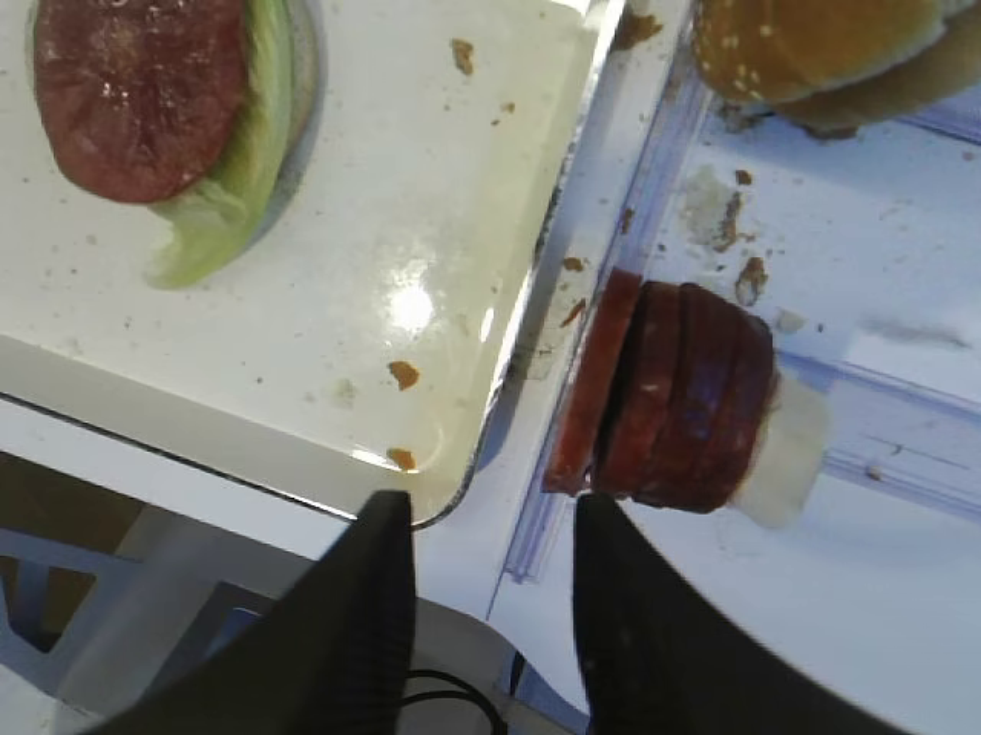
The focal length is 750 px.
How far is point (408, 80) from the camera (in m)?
0.234
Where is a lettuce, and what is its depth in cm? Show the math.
Location: (216, 218)
Edges: (173, 287), (290, 32)
Apparent size = √((290 - 173)² + (287 - 32)²) = 281 px
Physical size ≈ 9.3 cm
Depth = focal length · physical size / apparent size = 750 · 9.3 / 281 = 24.8 cm
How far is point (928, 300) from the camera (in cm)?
22.9
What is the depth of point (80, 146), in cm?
22.0
